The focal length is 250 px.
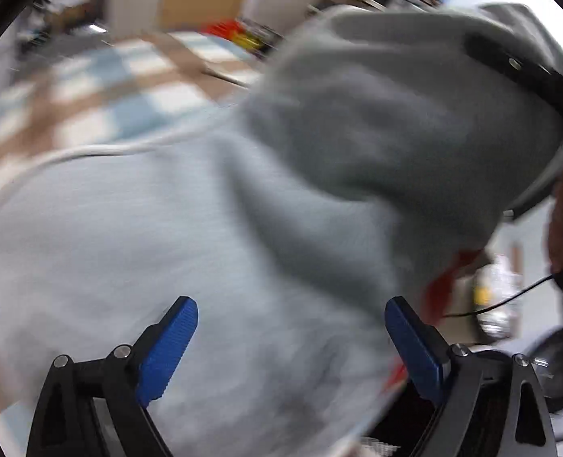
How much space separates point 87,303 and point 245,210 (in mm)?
151

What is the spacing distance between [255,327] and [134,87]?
39.4cm

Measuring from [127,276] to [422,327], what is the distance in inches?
7.35

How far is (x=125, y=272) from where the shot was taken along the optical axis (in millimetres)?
157

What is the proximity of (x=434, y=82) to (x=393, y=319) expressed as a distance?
15.5 centimetres

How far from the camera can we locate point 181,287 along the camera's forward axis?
168 mm

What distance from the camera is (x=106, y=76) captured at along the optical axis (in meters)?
0.29

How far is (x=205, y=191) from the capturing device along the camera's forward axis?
0.21 meters

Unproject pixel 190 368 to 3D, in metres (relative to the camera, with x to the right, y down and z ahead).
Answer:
(-0.063, 0.095, 0.142)

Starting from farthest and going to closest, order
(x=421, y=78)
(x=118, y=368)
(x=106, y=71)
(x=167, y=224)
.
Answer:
1. (x=106, y=71)
2. (x=167, y=224)
3. (x=421, y=78)
4. (x=118, y=368)

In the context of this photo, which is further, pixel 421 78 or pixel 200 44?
pixel 200 44

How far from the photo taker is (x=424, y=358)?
0.07 metres

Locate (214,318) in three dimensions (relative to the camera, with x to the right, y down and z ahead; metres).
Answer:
(-0.048, 0.064, 0.165)

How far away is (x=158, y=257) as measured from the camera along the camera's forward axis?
172 millimetres

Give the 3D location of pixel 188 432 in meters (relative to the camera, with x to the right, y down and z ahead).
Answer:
(-0.066, 0.139, 0.118)

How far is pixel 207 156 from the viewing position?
23.2 cm

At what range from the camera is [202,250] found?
18.7cm

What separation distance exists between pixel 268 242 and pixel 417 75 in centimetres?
17.5

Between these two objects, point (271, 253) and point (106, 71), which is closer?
point (271, 253)

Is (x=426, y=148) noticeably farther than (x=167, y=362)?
Yes

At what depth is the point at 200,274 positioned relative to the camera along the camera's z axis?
177mm

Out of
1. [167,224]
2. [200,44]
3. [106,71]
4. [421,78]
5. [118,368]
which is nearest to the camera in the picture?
[118,368]
